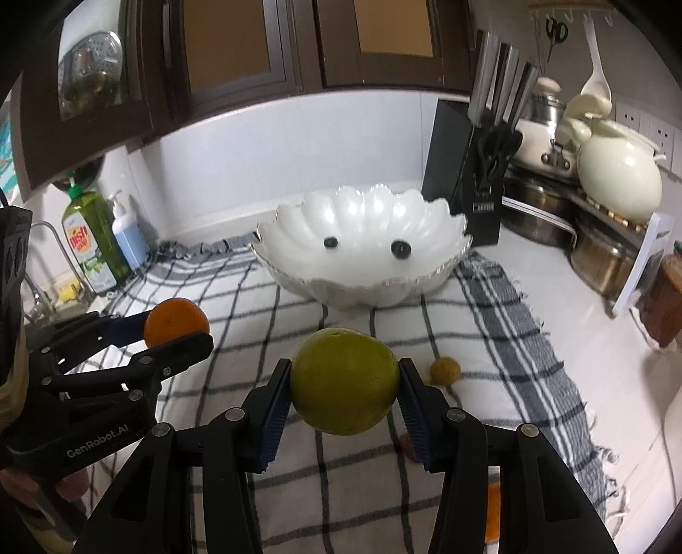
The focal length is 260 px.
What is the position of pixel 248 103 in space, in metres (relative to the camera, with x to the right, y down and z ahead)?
(-0.197, -0.385, 0.404)

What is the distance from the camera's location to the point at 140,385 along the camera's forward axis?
86 mm

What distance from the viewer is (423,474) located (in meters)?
0.155

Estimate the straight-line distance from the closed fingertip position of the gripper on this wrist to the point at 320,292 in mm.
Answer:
126

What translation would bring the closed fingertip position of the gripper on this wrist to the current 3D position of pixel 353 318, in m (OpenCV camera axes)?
(0.008, -0.008, 0.160)

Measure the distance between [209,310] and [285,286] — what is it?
132mm

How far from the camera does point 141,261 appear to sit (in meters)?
0.417

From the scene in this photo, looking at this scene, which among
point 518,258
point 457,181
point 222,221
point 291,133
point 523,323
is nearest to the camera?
point 523,323

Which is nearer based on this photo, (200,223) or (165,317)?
(165,317)

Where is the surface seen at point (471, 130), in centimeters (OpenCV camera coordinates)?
(15.8, -20.4, 25.5)

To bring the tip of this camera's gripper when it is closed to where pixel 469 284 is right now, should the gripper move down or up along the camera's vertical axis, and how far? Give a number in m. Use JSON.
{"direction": "up", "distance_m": 0.049}

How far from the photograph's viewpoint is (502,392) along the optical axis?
196 millimetres

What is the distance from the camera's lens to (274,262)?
1.077 feet

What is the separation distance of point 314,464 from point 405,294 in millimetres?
174

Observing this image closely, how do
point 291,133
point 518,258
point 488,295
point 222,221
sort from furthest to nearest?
point 222,221, point 291,133, point 518,258, point 488,295

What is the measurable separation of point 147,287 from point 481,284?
1.815ft

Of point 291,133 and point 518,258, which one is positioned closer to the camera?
point 518,258

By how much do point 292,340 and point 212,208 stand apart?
0.352 meters

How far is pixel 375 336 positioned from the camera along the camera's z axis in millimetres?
268

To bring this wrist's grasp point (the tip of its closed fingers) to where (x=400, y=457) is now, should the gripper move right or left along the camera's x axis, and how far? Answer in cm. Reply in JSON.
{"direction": "right", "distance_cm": 4.1}

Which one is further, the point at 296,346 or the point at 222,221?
the point at 222,221

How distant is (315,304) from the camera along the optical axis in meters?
0.314

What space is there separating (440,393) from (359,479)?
0.409ft

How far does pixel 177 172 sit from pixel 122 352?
1.111 feet

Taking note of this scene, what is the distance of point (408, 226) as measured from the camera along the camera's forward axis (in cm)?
40.0

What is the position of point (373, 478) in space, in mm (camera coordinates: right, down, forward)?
(21, 136, 158)

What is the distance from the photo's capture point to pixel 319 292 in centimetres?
24.8
